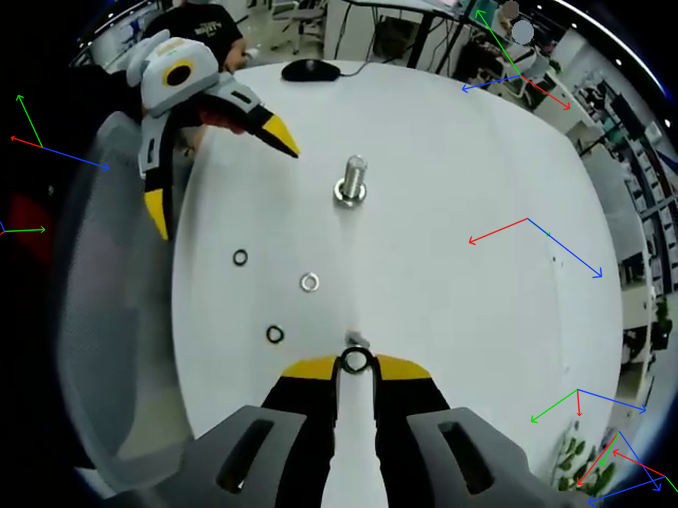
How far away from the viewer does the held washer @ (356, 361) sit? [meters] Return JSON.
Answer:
{"result_m": 0.207}
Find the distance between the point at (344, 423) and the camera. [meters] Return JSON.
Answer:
{"result_m": 0.189}
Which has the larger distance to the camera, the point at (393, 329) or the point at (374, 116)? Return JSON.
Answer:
{"result": "point at (374, 116)"}
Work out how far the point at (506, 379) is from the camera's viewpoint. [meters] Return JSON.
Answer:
{"result_m": 0.215}
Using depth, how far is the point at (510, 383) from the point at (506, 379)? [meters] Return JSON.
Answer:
{"result_m": 0.012}
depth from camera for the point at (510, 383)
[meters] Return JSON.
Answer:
{"result_m": 0.213}
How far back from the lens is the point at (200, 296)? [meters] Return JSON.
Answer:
{"result_m": 0.208}
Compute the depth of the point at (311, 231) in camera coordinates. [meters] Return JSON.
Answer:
{"result_m": 0.240}
